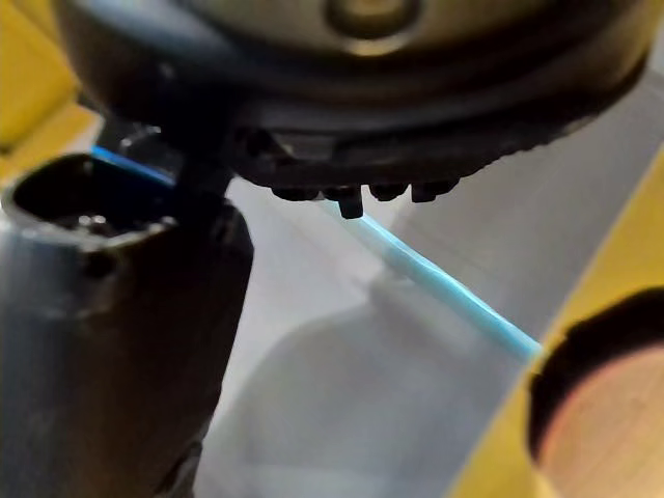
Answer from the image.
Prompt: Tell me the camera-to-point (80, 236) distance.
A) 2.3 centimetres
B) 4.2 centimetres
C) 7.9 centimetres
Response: B

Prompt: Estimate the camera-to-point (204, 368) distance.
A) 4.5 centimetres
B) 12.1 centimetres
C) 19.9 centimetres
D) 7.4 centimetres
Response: D

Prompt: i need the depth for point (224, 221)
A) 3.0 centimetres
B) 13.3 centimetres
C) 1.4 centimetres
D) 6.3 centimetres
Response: D

